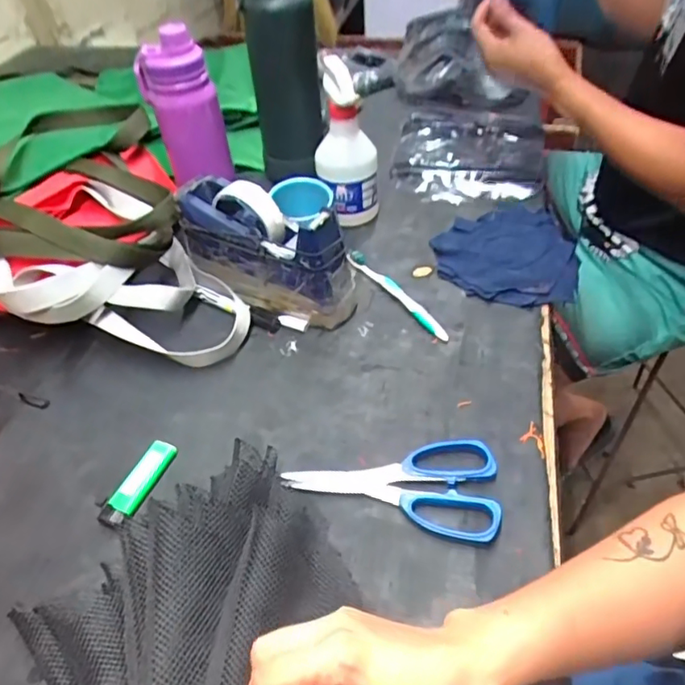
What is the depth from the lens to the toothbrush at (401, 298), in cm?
60.7
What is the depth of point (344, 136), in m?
0.64
